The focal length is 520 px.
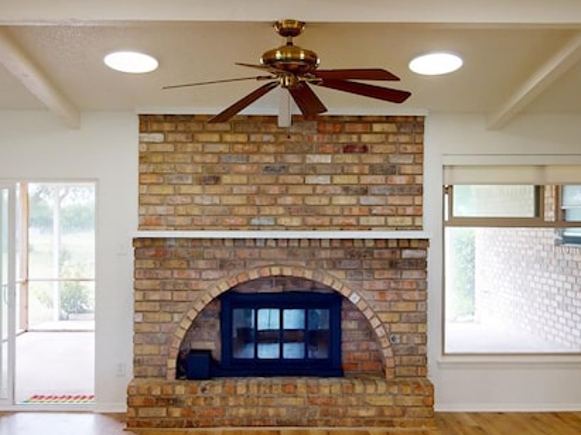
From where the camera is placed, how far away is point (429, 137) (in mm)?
4009

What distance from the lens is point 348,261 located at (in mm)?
3886

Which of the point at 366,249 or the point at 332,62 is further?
the point at 366,249

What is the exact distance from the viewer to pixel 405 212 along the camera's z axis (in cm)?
394

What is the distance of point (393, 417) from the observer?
146 inches

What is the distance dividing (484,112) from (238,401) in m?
2.84

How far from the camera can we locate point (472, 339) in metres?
4.16

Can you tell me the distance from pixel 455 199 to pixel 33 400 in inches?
147

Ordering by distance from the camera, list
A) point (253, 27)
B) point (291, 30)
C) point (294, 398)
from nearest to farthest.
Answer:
point (291, 30)
point (253, 27)
point (294, 398)

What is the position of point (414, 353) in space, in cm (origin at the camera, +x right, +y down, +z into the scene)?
(93, 102, 390)

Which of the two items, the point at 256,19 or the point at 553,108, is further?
the point at 553,108

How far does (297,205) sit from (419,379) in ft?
5.16

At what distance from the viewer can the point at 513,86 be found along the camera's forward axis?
3577 millimetres

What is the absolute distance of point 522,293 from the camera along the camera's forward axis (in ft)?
13.8

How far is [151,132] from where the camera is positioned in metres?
3.89

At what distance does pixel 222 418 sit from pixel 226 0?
274 cm

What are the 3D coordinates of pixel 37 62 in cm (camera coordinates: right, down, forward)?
(-158, -96, 320)

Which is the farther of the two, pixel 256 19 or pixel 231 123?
pixel 231 123

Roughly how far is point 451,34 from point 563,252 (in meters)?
2.20

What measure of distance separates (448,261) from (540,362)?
1.05m

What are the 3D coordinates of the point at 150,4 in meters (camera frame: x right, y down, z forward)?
(-0.66, -1.00, 2.41)

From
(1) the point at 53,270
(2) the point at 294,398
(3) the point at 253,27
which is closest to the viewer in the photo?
(3) the point at 253,27

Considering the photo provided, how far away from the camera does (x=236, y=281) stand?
3.84 metres
